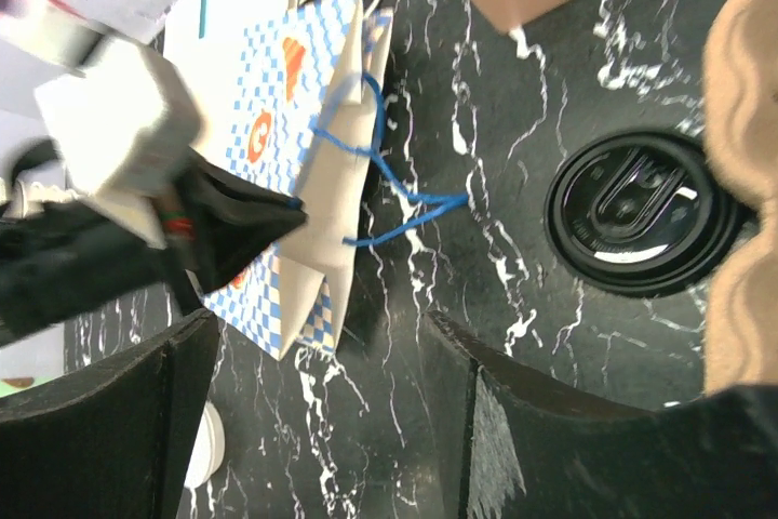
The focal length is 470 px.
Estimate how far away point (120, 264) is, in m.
0.224
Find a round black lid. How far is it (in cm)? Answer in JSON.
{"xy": [642, 215], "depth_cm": 23.5}
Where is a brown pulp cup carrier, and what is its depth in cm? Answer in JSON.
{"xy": [750, 53], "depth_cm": 19.2}
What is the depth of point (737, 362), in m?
0.180
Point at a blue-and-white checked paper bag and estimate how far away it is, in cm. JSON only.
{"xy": [310, 51], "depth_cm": 37.7}
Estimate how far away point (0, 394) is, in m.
0.632
